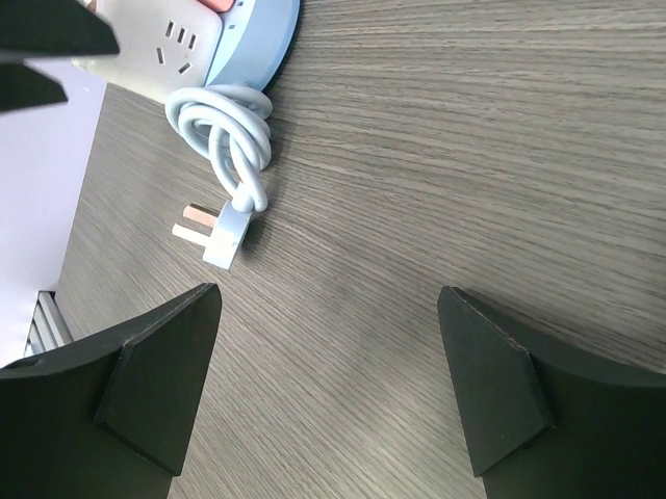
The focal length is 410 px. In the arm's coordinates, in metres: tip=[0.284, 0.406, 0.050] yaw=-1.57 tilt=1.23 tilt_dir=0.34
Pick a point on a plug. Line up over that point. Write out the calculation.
Plug: at (213, 234)
Where the gripper would land: (380, 304)
Gap right in the picture ≈ -0.085 m
Gap up in the picture ≈ 0.039 m
Picture right, in the arm's axes = (cos(yaw), sin(yaw)) = (cos(-1.57), sin(-1.57)) = (0.001, -1.000)
Picture up, in the arm's axes = (-sin(yaw), cos(yaw)) = (1.000, 0.001)
Move = gap right × picture right + gap up × picture up = -0.085 × (0.001, -1.000) + 0.039 × (1.000, 0.001) = (0.039, 0.085) m
New position = tip + move = (0.284, 0.406) + (0.039, 0.085) = (0.323, 0.491) m
Length of the move = √(0.039² + 0.085²) = 0.094 m
Lined up before the move (within 0.02 m)? 0.094 ≥ 0.02, so no
